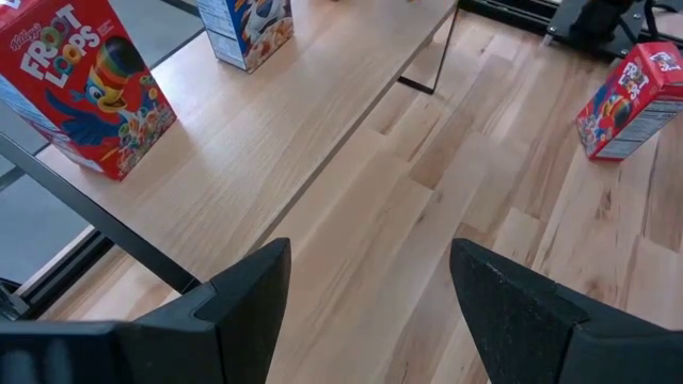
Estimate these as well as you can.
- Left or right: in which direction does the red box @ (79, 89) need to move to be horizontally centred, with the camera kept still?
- right
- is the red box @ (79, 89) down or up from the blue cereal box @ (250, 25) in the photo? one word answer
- down
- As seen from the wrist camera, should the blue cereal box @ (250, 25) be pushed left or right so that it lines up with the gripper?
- right
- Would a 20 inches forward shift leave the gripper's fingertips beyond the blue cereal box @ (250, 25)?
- yes
